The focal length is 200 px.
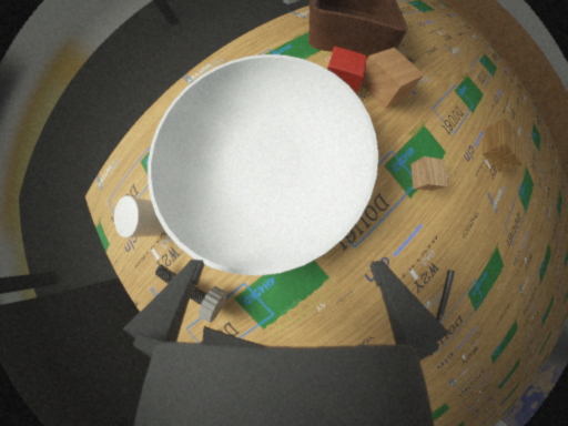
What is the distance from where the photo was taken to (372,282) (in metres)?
0.143

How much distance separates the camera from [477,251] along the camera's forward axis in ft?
0.442

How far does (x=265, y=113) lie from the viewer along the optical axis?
0.499ft

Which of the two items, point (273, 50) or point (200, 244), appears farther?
point (273, 50)

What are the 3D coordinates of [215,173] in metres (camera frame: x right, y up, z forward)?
(-0.055, 0.032, 0.153)

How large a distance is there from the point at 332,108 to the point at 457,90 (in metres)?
0.196

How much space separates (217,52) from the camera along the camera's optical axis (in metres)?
0.169

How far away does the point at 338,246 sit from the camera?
14.7 cm

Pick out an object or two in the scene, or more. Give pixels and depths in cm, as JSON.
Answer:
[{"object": "cube", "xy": [428, 174], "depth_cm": 12.3}, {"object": "bowl", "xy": [262, 164], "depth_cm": 15.1}, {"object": "cylinder", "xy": [137, 217], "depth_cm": 12.0}, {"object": "bin", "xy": [354, 27], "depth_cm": 11.8}, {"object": "bolt", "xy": [199, 295], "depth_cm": 13.3}]

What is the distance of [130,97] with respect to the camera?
4.061 feet

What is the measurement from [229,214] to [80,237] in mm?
2199

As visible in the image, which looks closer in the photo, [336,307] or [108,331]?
[336,307]

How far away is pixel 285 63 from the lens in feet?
0.391

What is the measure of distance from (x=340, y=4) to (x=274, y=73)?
0.638 ft

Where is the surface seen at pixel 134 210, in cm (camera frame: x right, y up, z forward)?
(-11.2, 0.2, 12.0)

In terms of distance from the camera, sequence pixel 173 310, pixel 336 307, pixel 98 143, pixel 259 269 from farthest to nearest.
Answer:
pixel 98 143 → pixel 336 307 → pixel 259 269 → pixel 173 310

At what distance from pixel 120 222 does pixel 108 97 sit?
96.45 inches

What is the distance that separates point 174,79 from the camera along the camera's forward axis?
1.201 meters
